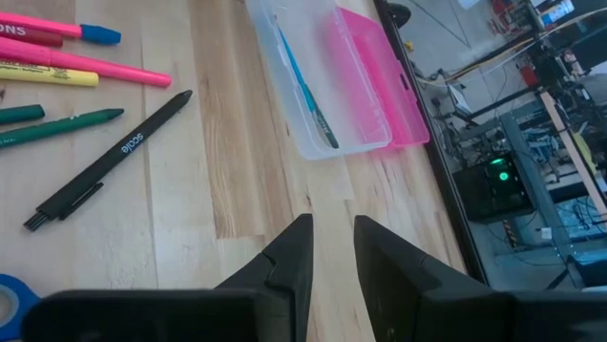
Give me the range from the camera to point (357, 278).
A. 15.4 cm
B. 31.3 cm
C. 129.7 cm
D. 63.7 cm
B.
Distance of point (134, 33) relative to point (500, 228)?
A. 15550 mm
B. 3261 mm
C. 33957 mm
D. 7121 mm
B.
